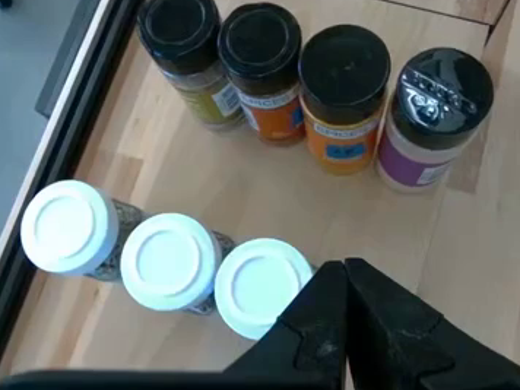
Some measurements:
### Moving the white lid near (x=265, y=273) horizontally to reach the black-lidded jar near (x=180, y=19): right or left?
left

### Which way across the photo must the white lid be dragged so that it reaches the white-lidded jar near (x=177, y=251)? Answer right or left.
left

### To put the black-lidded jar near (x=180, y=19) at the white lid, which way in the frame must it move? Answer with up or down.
down

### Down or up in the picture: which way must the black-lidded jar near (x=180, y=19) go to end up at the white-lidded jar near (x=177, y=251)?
down

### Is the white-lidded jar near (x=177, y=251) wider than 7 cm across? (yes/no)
no

